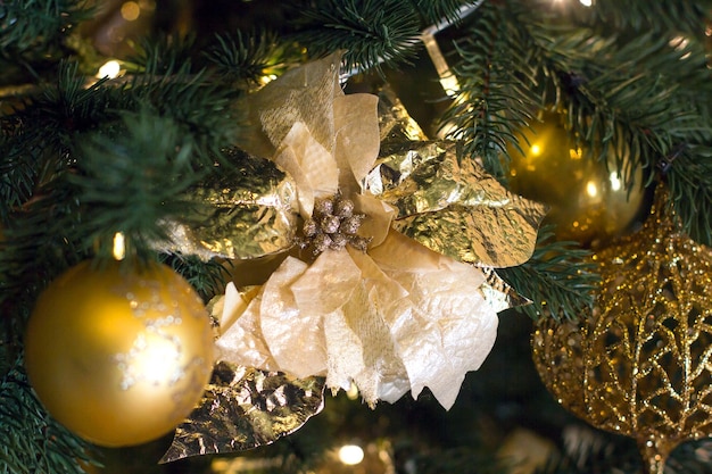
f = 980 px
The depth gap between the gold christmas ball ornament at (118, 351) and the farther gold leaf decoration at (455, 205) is 0.073 metres.
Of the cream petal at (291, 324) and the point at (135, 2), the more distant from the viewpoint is the point at (135, 2).
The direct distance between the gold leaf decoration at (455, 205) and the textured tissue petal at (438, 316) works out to 0.046 metres.
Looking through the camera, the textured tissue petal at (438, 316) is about 0.402 metres away.
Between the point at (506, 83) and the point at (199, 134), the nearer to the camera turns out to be the point at (199, 134).
